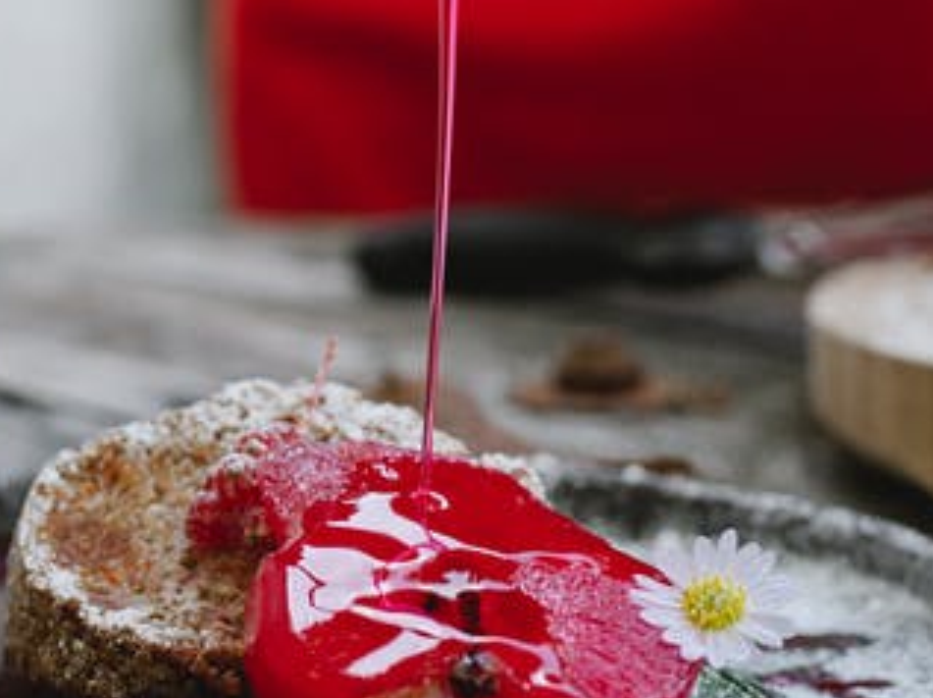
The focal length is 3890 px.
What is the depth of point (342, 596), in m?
0.68
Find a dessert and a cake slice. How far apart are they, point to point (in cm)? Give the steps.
Dessert: at (345, 608), depth ≈ 67.5 cm
Cake slice: at (148, 555), depth ≈ 73.6 cm
Difference across the image ≈ 3.5 cm
Depth difference = 73.6 − 67.5 = 6.1 cm
Straight-line distance = √(difference across the image² + depth difference²) = √(3.5² + 6.1²) = 7.0 cm
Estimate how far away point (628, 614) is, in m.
0.69
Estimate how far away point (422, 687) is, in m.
0.66
